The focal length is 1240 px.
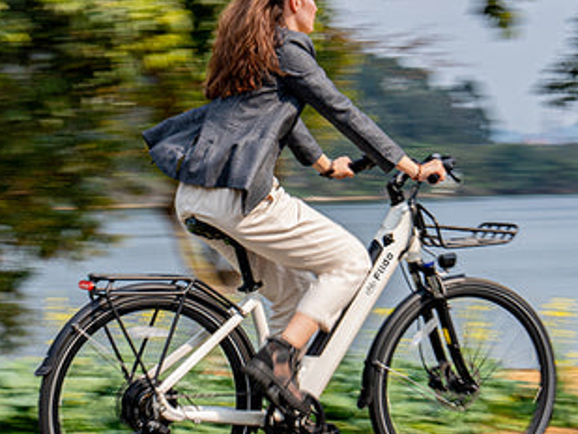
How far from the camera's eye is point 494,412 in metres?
4.78

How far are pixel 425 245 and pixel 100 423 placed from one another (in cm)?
130

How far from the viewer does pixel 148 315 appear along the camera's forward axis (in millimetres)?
4107

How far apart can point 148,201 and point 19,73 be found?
1221mm

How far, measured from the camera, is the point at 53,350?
12.9 feet

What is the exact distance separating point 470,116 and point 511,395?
77.1 inches

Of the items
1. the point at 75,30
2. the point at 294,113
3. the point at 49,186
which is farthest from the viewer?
the point at 49,186

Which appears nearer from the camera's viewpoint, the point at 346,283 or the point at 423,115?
the point at 346,283

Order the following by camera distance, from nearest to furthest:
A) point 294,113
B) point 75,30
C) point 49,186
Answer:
point 294,113
point 75,30
point 49,186

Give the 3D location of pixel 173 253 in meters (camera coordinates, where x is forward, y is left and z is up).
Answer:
(7.90, 0.74, -0.23)

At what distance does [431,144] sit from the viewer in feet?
19.6

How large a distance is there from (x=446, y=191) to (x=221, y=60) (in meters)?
0.94

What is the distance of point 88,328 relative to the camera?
3974 mm

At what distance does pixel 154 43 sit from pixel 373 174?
1549 mm

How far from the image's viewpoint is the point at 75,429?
4.08 meters

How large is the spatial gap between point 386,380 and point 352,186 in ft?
5.55

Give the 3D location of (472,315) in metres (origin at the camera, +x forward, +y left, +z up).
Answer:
(4.53, -0.67, -0.36)

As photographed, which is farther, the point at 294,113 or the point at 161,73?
the point at 161,73

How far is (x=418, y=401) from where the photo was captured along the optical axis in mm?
4551

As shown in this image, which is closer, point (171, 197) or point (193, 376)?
point (193, 376)

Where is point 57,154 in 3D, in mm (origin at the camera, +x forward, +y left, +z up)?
(7015, 1309, 354)

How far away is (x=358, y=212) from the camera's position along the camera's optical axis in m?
5.56

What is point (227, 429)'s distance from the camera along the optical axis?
435 centimetres
